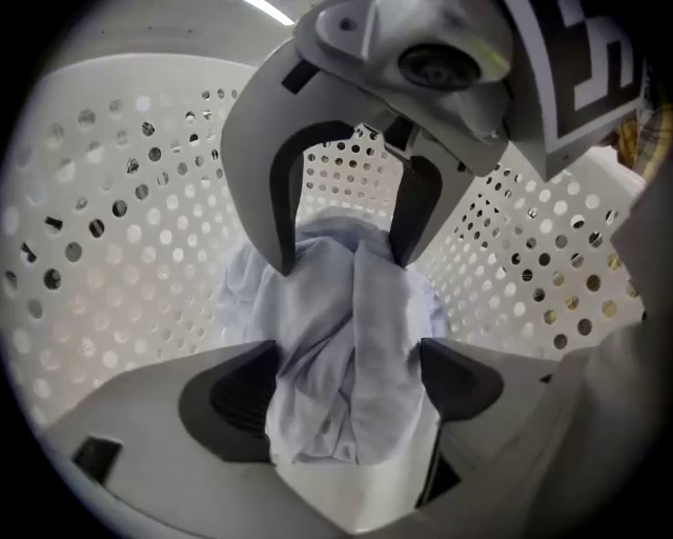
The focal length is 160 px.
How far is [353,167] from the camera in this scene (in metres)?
0.160
